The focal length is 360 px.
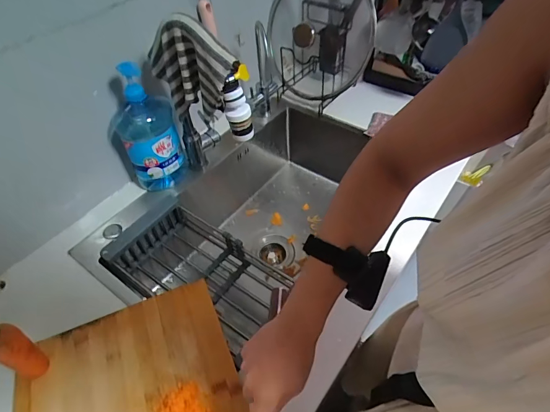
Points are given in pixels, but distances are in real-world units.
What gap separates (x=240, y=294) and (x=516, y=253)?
564 mm

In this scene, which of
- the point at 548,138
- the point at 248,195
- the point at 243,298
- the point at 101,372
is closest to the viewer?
the point at 548,138

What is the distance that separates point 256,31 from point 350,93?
1.074 feet

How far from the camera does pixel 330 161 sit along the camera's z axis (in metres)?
1.132

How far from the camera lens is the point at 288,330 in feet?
1.303

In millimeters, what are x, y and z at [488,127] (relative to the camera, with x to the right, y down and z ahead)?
(183, -67, 306)

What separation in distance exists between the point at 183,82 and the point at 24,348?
47.2cm

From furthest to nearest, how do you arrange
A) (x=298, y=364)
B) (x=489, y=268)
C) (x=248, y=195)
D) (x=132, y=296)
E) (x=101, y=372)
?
(x=248, y=195) → (x=132, y=296) → (x=101, y=372) → (x=298, y=364) → (x=489, y=268)

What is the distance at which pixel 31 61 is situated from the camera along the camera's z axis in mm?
696

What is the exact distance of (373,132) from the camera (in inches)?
34.87

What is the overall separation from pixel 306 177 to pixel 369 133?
0.823 feet

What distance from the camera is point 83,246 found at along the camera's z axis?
71.2 centimetres

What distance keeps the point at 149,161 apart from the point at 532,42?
25.78 inches

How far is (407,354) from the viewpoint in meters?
0.406

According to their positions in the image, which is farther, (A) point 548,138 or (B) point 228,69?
(B) point 228,69

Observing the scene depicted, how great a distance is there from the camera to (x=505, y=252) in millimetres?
237

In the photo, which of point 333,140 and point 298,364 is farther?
point 333,140

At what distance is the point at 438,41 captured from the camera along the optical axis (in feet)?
2.687

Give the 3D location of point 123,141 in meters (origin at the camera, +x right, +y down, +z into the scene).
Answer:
(-0.296, -0.126, 0.697)

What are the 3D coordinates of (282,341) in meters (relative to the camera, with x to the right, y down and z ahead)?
(0.008, 0.150, 0.395)

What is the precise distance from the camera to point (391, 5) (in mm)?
875

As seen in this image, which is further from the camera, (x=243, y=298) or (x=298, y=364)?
(x=243, y=298)

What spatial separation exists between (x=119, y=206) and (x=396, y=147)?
62.1 centimetres
